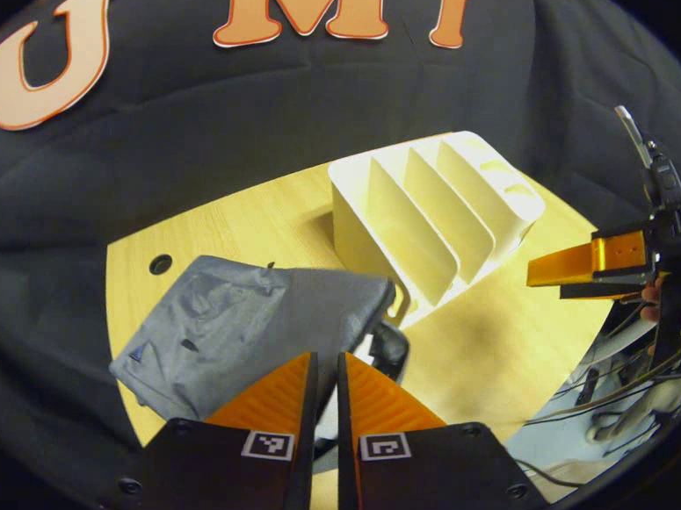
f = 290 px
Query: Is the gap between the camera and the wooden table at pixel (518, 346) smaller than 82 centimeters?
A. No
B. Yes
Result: B
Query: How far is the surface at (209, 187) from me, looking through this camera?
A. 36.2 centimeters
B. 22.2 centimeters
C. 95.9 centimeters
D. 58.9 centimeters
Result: D
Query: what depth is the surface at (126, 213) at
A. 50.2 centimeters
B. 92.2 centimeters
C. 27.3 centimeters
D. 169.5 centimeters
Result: A
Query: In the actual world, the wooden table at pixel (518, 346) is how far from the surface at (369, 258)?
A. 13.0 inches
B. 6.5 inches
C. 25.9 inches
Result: A
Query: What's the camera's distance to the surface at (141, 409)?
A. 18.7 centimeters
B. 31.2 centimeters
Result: B
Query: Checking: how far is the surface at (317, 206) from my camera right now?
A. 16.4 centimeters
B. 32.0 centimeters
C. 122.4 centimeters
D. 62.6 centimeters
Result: D
